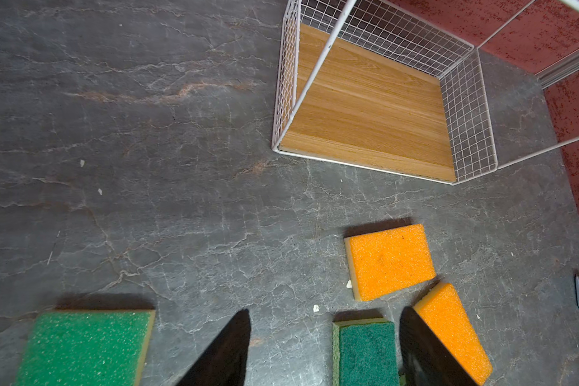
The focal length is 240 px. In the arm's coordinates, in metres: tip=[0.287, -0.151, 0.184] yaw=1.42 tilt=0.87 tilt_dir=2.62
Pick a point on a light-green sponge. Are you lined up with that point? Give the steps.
Light-green sponge: at (84, 353)
Going straight down, the gripper lands at: (254, 292)
Error right in the image ~ -0.120 m
Error up in the image ~ -0.032 m
Image right, in the arm's axes = (cos(yaw), sin(yaw)) = (cos(1.42), sin(1.42)) = (0.150, 0.989)
Image up, in the arm's axes = (-sin(yaw), cos(yaw)) = (-0.989, 0.150)
Move = error right * image right + error up * image up = -0.120 * (0.150, 0.989) + (-0.032) * (-0.989, 0.150) = (0.014, -0.123) m
Target = tip + move = (0.287, -0.151) + (0.014, -0.123) = (0.301, -0.274) m
Distance to move = sqrt(0.014**2 + (-0.123)**2) = 0.124 m
Lined up (within 0.02 m)? 0.124 >= 0.02, so no
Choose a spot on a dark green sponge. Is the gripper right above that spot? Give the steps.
Dark green sponge: at (366, 357)
Going straight down, the gripper lands at: (254, 292)
Error right in the image ~ 0.118 m
Error up in the image ~ -0.062 m
Image right, in the arm's axes = (cos(yaw), sin(yaw)) = (cos(1.42), sin(1.42)) = (0.150, 0.989)
Image up, in the arm's axes = (-sin(yaw), cos(yaw)) = (-0.989, 0.150)
Move = error right * image right + error up * image up = 0.118 * (0.150, 0.989) + (-0.062) * (-0.989, 0.150) = (0.079, 0.107) m
Target = tip + move = (0.287, -0.151) + (0.079, 0.107) = (0.366, -0.044) m
Distance to move = sqrt(0.079**2 + 0.107**2) = 0.133 m
Lined up (within 0.02 m)? 0.133 >= 0.02, so no
